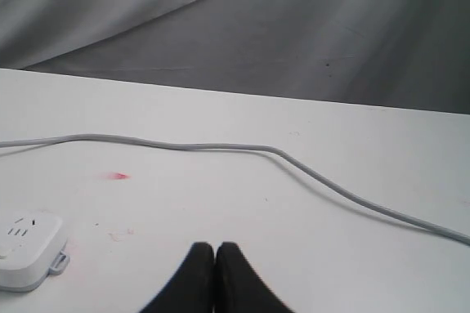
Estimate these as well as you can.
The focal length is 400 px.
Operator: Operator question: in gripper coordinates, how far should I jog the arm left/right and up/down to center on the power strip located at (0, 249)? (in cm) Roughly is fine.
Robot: 17 centimeters to the left; 9 centimeters down
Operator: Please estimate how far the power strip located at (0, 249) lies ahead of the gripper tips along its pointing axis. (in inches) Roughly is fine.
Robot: 8 inches
